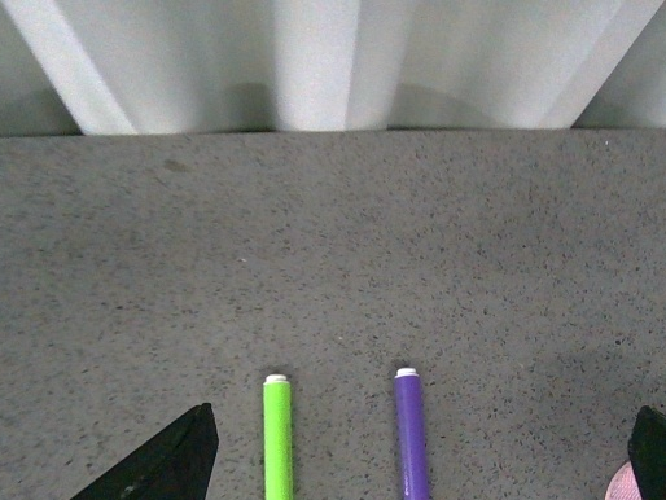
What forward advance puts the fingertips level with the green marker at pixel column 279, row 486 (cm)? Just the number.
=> 12.7
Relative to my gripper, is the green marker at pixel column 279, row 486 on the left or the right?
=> left
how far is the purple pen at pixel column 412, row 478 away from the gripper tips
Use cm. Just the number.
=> 21.4
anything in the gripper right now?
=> No, the gripper is open and not holding anything.
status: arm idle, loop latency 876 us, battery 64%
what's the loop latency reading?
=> 876 us
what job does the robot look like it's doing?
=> Probably picking up pens or markers
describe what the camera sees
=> A green and a purple pen-like stick lie on a speckled grey surface between dark gripper fingers, with a pale ridged panel along the top and part of a pink rounded object at the lower right.
